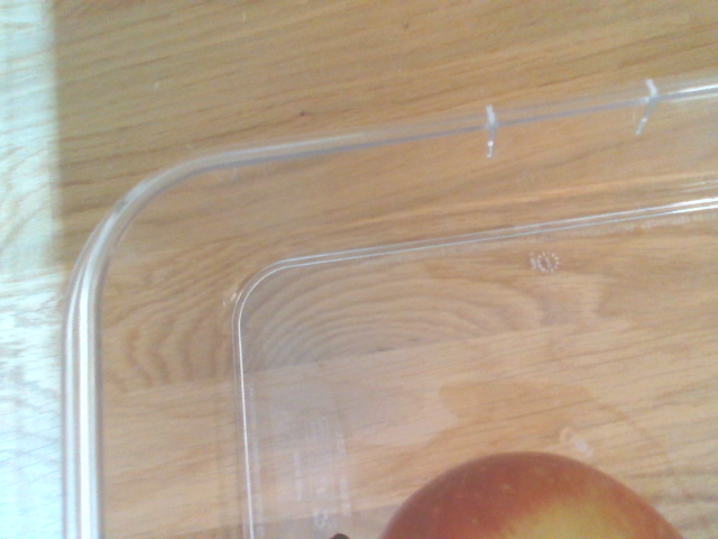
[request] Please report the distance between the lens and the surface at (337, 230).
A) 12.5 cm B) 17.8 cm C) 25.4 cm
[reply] C
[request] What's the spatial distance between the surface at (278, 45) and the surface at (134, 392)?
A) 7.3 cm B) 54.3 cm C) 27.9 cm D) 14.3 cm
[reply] D
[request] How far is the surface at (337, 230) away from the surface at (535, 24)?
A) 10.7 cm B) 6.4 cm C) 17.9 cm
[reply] A
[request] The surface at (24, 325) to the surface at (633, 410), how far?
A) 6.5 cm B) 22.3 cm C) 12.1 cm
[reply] B
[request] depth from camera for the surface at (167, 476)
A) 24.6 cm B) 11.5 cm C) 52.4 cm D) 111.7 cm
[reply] A
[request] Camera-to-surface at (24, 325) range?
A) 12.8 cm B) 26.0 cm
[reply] B
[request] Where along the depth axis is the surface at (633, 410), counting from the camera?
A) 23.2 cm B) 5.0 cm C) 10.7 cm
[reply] A
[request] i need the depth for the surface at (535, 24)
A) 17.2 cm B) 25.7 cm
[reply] B
